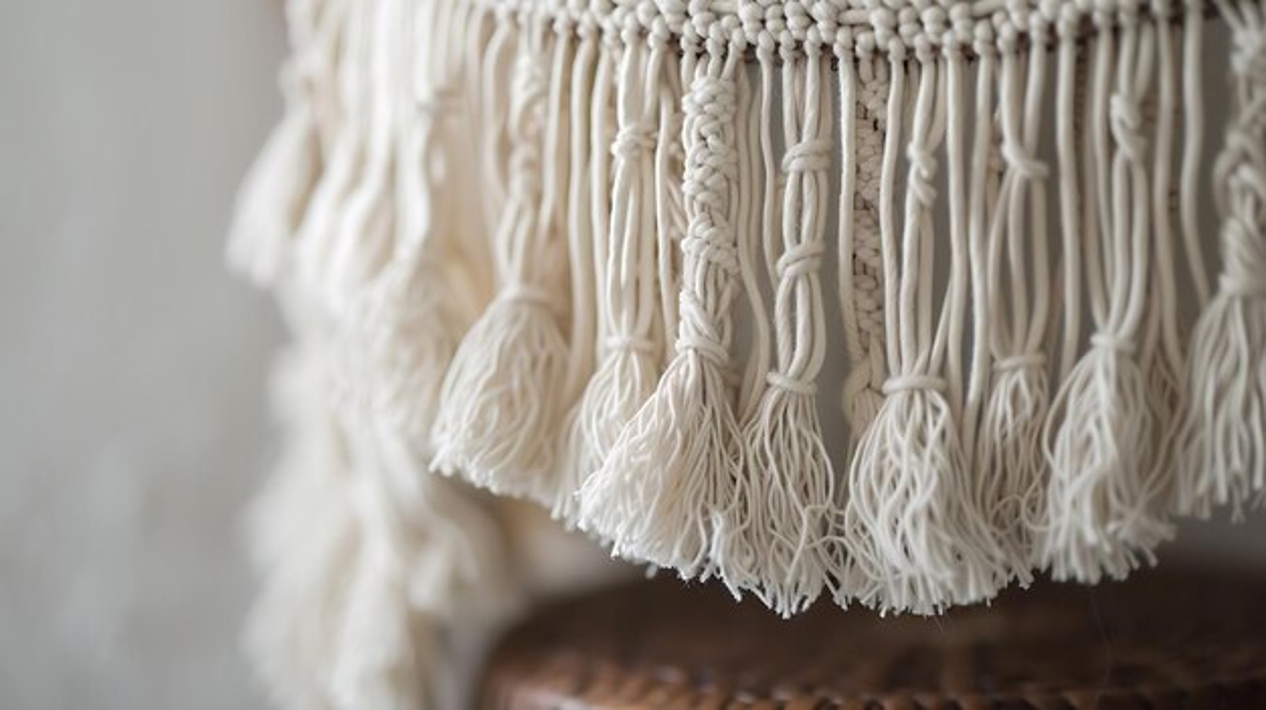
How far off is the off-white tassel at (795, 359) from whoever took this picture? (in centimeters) about 61.4 cm
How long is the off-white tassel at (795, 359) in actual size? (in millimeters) about 180 mm
